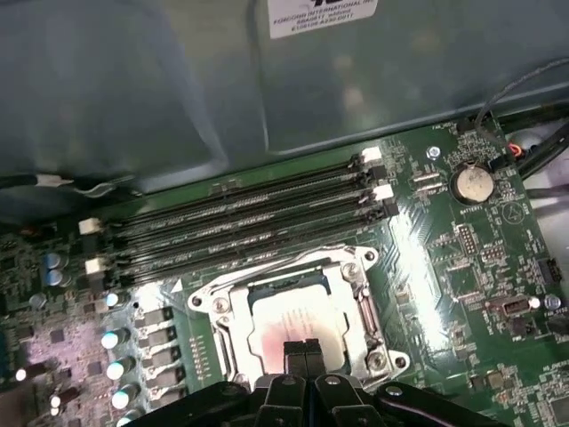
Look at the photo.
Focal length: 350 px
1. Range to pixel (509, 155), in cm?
The z-distance from the camera to pixel (509, 155) is 18.5 cm.
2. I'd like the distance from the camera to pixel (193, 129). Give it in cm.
The distance from the camera to pixel (193, 129) is 14.3 cm.
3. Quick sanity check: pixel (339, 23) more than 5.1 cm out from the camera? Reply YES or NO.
YES
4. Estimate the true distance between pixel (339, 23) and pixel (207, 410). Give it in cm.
From pixel (339, 23) to pixel (207, 410) it is 11.3 cm.
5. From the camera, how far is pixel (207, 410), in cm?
The range from the camera to pixel (207, 410) is 9.5 cm.
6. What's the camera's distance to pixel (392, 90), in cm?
In camera coordinates, pixel (392, 90) has a depth of 15.0 cm.
